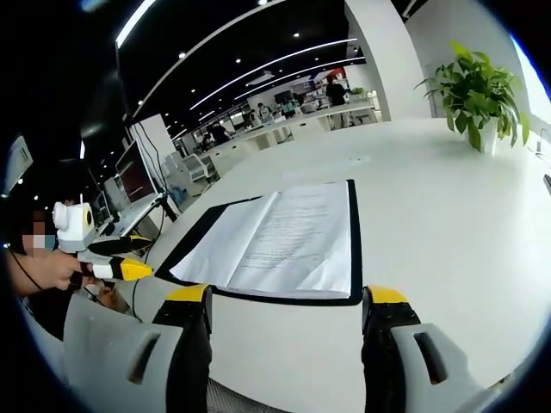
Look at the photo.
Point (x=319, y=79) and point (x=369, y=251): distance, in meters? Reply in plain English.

The segment joining point (x=319, y=79) and point (x=369, y=251) has a length of 6.656 m.

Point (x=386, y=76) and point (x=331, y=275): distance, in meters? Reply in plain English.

The segment joining point (x=386, y=76) and point (x=331, y=275) has a length of 2.852 m.

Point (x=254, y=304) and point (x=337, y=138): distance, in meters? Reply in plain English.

The segment joining point (x=254, y=304) and point (x=337, y=138) has a length of 0.840 m.

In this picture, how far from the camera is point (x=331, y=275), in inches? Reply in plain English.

The depth of point (x=331, y=275) is 8.3 in.

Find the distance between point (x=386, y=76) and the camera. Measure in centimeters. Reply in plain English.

Relative to the camera, point (x=386, y=76) sits at a depth of 171.5 cm.

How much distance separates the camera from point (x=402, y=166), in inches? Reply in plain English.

Measured from the camera, point (x=402, y=166) is 15.6 in away.

